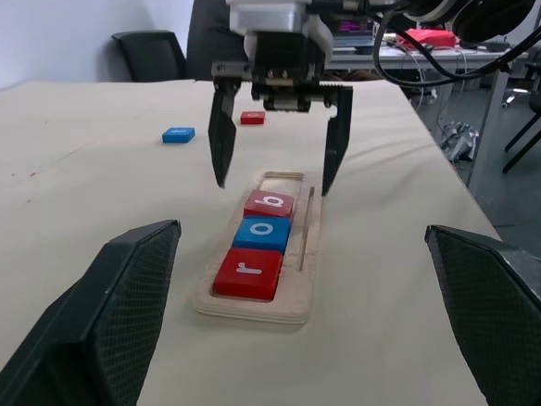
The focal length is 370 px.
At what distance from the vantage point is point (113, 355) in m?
0.06

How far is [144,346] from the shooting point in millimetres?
73

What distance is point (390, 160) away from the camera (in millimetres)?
345

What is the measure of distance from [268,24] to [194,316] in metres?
0.15

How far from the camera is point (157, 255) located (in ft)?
0.27

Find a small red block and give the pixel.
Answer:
(252,118)

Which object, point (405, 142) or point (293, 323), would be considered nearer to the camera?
point (293, 323)

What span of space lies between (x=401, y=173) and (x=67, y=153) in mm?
344

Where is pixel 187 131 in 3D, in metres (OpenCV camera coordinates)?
(-0.093, -0.081, 0.413)

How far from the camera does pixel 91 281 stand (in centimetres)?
6.5

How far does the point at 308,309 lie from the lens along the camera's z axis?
0.17m

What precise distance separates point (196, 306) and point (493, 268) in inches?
5.36

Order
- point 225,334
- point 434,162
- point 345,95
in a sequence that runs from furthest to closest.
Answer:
point 434,162 > point 345,95 > point 225,334

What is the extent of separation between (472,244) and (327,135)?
181 mm

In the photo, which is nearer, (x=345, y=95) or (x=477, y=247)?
(x=477, y=247)

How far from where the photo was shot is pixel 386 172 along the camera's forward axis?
317 millimetres

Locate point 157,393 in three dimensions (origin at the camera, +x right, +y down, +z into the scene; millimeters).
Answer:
(-38, 64, 120)

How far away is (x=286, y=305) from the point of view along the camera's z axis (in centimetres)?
16.9
